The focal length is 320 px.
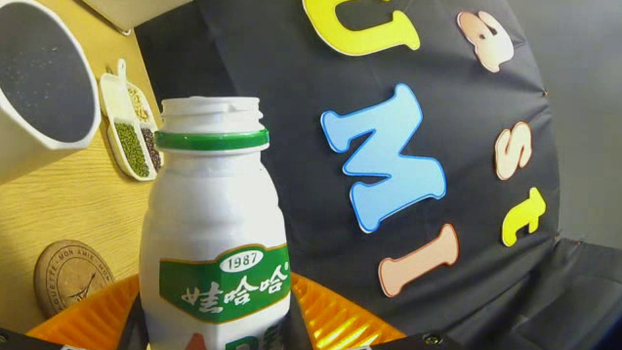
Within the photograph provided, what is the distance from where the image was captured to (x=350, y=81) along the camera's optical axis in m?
0.693

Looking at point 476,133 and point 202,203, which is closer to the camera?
point 202,203

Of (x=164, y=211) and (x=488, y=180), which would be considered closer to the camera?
(x=164, y=211)

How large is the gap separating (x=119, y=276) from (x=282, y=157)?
0.518 meters

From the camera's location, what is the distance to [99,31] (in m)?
0.330

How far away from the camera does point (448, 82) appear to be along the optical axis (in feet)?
2.422

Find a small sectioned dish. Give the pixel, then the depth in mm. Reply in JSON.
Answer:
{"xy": [129, 125], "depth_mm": 300}

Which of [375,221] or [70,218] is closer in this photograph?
[70,218]

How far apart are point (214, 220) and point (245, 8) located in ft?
2.325

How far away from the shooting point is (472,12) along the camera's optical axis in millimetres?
731

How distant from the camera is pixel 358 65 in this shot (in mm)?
691

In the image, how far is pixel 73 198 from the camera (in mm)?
178

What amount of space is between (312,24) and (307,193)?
0.436 meters

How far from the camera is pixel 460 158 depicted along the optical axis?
0.770 meters

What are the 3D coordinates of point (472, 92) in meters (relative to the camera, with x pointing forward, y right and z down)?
(0.755, 0.446, -0.230)

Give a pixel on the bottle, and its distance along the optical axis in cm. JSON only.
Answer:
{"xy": [215, 255], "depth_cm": 8.7}

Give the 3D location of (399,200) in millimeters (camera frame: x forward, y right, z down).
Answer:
(755, 217, 72)

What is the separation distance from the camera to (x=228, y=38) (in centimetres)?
63.2

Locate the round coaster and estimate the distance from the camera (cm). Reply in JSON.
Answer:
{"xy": [70, 274], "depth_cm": 14.0}

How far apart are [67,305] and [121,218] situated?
124mm
